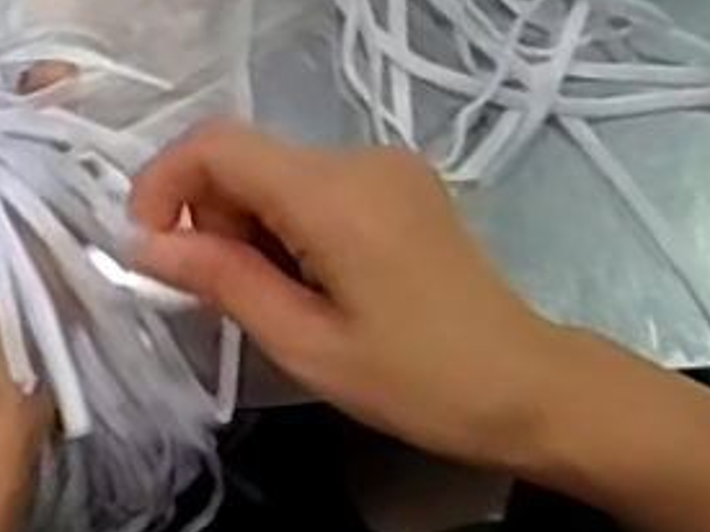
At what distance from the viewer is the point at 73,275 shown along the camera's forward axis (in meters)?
0.421

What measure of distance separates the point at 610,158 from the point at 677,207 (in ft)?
0.096

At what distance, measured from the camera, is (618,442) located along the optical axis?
40.4cm

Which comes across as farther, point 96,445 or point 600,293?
point 600,293

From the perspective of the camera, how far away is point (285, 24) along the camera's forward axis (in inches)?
20.55

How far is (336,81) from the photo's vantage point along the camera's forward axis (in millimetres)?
528

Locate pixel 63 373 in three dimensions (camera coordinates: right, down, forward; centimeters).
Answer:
(-8.1, 3.0, 40.9)

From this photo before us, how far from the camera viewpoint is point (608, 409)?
40.4 centimetres

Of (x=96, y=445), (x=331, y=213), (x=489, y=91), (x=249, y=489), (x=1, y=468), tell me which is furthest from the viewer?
(x=249, y=489)

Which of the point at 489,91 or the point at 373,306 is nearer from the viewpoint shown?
the point at 373,306

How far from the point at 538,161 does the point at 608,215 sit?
3.1cm

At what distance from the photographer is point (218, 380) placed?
19.51 inches

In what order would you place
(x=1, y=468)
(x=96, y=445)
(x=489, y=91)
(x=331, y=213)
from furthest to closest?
(x=489, y=91)
(x=96, y=445)
(x=1, y=468)
(x=331, y=213)

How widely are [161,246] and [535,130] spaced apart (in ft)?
0.566

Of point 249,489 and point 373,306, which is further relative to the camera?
point 249,489

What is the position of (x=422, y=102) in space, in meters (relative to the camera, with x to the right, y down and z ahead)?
(0.024, -0.058, 0.531)

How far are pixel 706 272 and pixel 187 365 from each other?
0.604 ft

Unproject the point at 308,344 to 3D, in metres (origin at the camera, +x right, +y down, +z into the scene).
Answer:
(-0.012, 0.021, 0.395)

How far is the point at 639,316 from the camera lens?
529mm

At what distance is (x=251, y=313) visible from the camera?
1.306 ft

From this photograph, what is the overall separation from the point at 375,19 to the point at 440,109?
39 mm

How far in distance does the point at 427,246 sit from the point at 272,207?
43 mm

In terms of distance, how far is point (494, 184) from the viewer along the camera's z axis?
527 millimetres
